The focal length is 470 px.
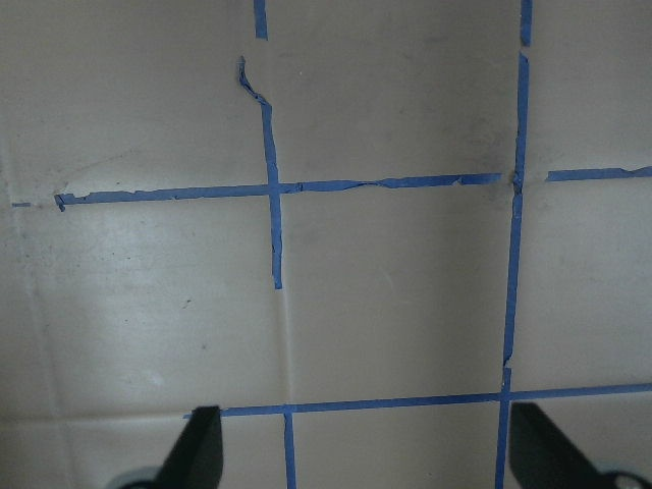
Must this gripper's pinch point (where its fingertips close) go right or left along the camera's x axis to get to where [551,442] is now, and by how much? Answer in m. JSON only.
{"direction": "right", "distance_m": 0.046}

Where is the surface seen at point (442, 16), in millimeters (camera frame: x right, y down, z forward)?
(99, -201, 421)

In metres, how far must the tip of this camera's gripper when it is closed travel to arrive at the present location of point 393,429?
0.40

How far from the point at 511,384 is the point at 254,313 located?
290mm

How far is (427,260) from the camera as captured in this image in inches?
18.71

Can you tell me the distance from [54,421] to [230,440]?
18.9 centimetres

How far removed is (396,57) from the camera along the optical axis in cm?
42.8

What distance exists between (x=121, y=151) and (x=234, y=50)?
0.14 metres

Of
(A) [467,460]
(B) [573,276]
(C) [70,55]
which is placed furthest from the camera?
(A) [467,460]

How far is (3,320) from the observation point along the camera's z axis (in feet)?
1.55

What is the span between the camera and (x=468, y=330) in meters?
0.50

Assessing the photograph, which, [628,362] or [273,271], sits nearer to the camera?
[273,271]

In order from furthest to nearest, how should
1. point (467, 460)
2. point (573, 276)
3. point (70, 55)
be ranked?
point (467, 460) → point (573, 276) → point (70, 55)

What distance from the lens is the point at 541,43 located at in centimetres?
42.9

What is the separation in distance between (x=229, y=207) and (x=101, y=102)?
0.484 ft

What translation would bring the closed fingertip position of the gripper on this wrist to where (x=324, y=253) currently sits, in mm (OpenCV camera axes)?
(-19, -48, 310)

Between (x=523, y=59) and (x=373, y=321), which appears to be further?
(x=373, y=321)

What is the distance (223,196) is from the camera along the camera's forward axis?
45.2cm

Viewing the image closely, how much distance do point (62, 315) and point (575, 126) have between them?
538 millimetres

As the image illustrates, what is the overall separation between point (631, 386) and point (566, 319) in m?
0.12

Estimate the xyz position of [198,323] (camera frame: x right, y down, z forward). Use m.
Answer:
(-0.137, 0.084, 0.482)

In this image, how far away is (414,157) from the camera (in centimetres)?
45.0

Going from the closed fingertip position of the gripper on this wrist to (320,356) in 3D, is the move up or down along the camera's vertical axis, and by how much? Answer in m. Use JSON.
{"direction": "down", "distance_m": 0.061}

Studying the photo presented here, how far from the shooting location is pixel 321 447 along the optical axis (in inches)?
20.60

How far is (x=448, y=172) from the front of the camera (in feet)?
1.49

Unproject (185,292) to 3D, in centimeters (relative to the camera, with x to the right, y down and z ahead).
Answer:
(-14.7, 5.2, 47.4)
